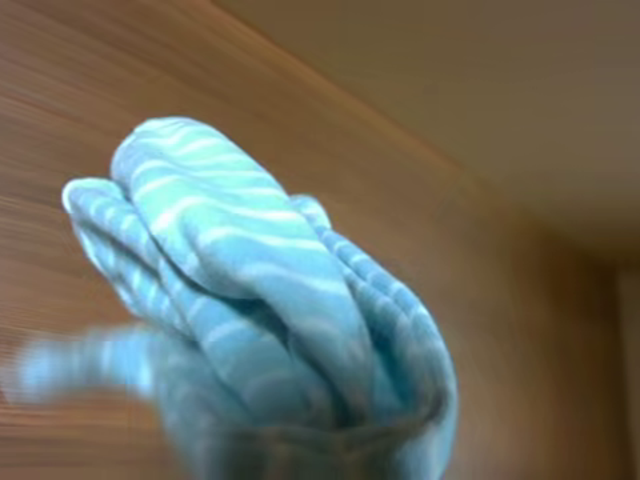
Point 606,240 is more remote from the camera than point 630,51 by three hundred seventy-six millimetres.
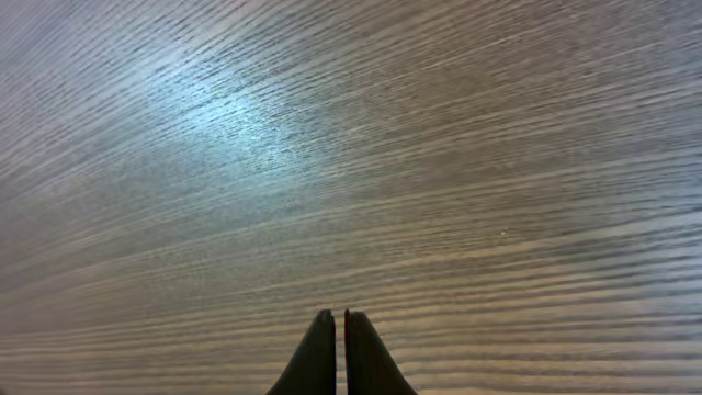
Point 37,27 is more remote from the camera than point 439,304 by thirty-two millimetres.
